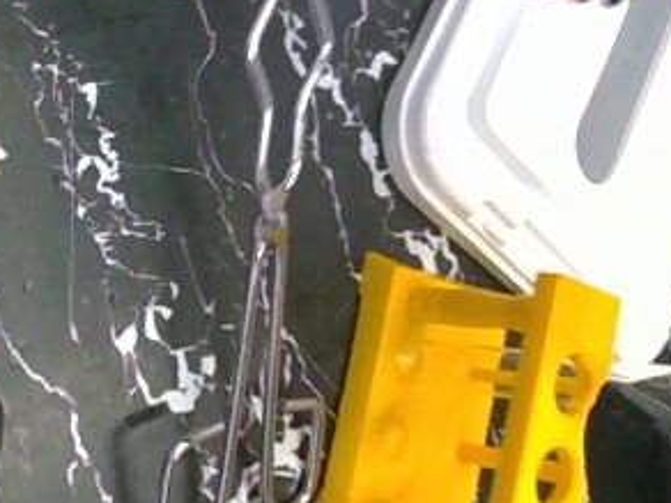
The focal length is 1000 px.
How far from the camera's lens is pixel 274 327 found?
36.8cm

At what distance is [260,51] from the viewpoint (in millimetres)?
361

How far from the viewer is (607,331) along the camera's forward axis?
0.347 m

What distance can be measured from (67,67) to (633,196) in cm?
29.0

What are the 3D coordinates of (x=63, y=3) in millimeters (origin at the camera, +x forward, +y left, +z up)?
(311, 86, 78)

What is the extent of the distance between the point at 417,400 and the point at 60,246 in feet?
0.521

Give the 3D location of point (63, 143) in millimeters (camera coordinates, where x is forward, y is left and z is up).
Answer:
(312, 86, 34)

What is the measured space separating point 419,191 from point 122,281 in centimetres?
13.4

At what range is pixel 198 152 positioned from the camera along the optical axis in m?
0.345

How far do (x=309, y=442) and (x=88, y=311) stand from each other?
0.352 feet

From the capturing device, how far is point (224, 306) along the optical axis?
35.4cm

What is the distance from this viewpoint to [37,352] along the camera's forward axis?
0.308 metres

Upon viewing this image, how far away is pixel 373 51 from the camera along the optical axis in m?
0.397

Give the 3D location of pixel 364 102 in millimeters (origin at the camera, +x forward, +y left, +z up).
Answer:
(395, -11, 59)

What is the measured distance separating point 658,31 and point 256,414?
0.286 m

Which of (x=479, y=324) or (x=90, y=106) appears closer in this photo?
(x=90, y=106)

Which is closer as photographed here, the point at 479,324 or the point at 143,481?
the point at 143,481

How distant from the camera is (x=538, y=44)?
439mm

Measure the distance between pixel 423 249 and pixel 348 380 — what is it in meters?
0.067

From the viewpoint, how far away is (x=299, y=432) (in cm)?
37.8
